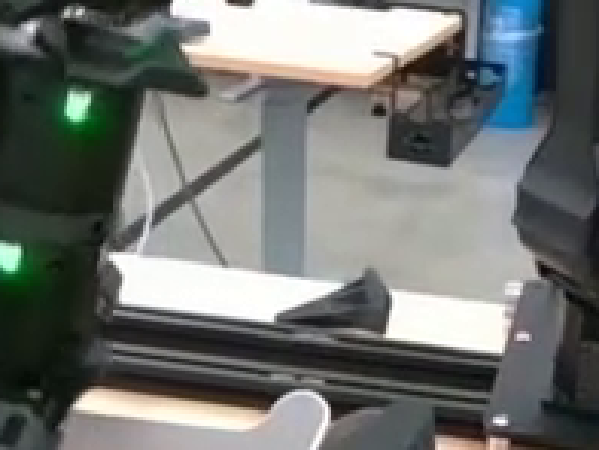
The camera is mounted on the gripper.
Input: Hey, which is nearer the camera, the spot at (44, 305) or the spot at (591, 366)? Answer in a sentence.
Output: The spot at (44, 305) is nearer the lens.
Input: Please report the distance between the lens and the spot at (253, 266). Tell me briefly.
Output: Around 2.795 m.
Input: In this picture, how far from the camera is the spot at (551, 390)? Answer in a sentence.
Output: I'd say 0.559 m.
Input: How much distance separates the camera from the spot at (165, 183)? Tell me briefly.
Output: About 3.254 m.
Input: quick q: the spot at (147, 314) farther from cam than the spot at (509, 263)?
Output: No.
